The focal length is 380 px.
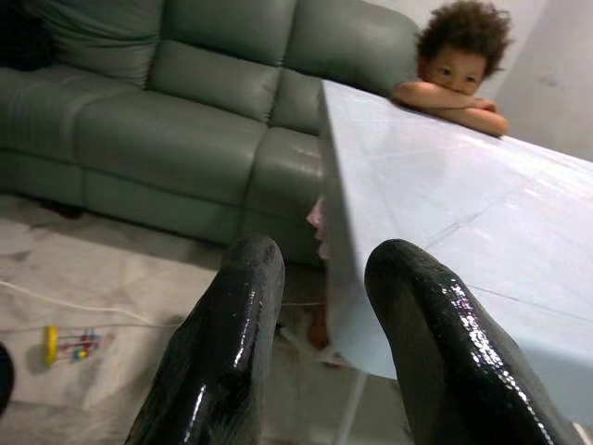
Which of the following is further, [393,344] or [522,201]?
[522,201]

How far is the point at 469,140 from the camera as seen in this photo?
0.736 m

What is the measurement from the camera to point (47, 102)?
1.030m

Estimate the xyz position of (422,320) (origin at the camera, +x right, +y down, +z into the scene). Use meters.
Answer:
(0.022, 0.017, 0.069)

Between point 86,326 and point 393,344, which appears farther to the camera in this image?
point 86,326

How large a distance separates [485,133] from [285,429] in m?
0.824

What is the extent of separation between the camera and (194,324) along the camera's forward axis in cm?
6.4

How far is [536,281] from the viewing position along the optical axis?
25.0cm

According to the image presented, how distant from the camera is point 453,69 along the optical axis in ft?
2.754

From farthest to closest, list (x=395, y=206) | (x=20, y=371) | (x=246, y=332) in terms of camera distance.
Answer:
(x=20, y=371) > (x=395, y=206) > (x=246, y=332)

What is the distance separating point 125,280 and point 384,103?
0.846 meters

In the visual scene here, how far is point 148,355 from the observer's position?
91.5 centimetres

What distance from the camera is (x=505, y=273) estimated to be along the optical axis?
0.803 feet

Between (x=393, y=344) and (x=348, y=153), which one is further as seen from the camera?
(x=348, y=153)

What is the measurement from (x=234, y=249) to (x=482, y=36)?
0.929 m

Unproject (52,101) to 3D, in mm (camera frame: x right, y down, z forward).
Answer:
(-690, -346, 1035)

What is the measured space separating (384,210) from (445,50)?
0.728m

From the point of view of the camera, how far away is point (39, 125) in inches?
40.56

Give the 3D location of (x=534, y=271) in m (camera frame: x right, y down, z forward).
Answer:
(0.163, 0.032, 0.262)

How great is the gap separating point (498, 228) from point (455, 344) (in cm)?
29.3

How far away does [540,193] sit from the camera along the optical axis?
19.58 inches

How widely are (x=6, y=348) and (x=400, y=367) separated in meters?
1.032

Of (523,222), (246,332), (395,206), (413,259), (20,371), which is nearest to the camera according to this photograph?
(246,332)
